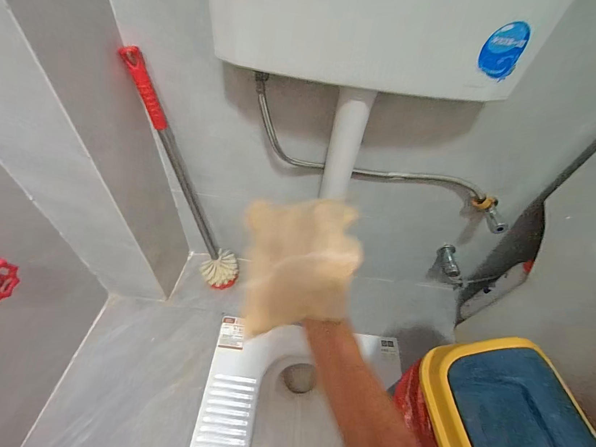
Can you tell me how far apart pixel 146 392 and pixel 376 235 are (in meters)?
0.65

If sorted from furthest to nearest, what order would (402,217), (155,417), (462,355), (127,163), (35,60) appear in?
(402,217) → (155,417) → (127,163) → (462,355) → (35,60)

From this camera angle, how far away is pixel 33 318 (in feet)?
1.72

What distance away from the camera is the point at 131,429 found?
0.53m

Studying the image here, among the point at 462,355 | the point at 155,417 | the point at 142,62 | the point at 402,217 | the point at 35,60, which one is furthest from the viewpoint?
the point at 402,217

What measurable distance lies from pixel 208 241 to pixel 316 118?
0.38m

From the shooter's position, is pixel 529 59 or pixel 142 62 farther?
pixel 142 62

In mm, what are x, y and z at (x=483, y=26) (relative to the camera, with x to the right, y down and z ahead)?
(234, -248, 350)

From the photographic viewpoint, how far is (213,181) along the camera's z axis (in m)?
0.63

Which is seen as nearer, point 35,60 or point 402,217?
point 35,60

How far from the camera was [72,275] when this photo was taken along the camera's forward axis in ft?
1.93

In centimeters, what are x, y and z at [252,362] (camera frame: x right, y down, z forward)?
(-10.6, 32.5, 65.0)

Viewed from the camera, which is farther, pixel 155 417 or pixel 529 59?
pixel 155 417

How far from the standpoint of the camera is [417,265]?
736 millimetres

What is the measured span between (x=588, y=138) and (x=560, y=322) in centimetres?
30.0

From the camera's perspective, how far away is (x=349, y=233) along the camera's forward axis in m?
0.31

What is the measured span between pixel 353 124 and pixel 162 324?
61.8cm

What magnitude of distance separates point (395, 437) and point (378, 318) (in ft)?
1.66

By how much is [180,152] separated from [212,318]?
15.72 inches

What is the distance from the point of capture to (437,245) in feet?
2.27

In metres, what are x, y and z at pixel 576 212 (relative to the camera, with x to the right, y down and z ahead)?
(0.473, -0.018, 0.470)

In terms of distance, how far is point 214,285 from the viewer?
2.320 ft

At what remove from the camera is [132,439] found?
0.52 m
